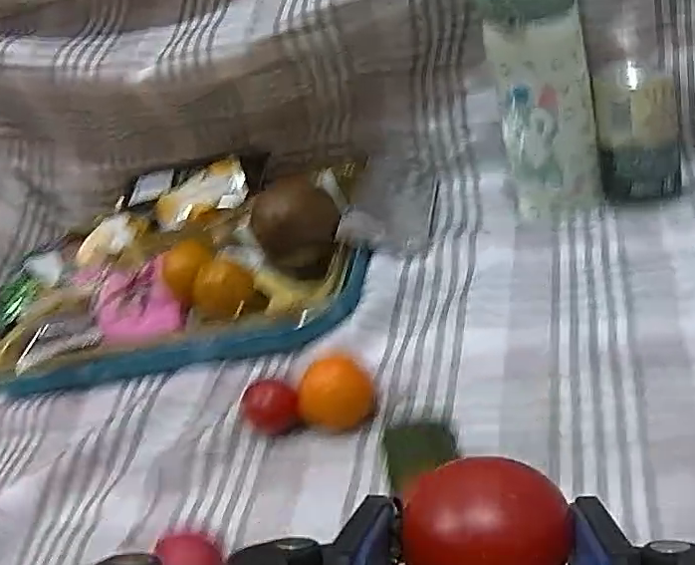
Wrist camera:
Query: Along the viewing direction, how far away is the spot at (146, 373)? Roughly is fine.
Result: Estimated at 48 centimeters.
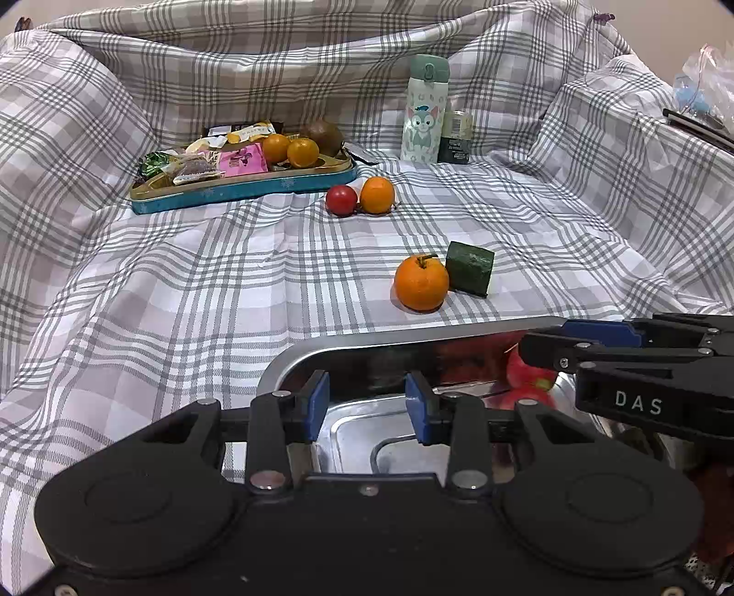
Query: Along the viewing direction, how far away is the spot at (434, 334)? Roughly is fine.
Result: Estimated at 21 centimeters.
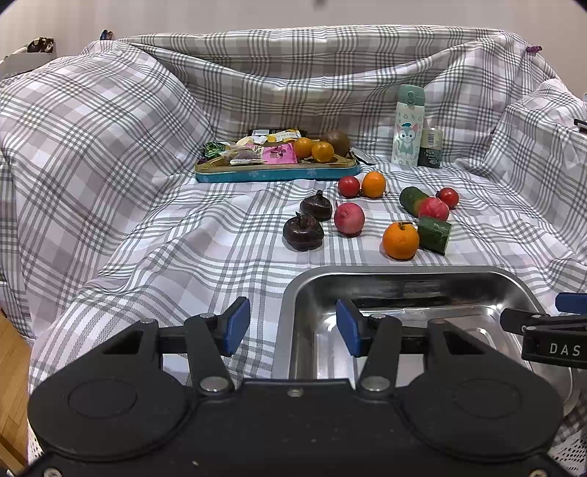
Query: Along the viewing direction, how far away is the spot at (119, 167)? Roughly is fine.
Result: Estimated at 35 centimeters.
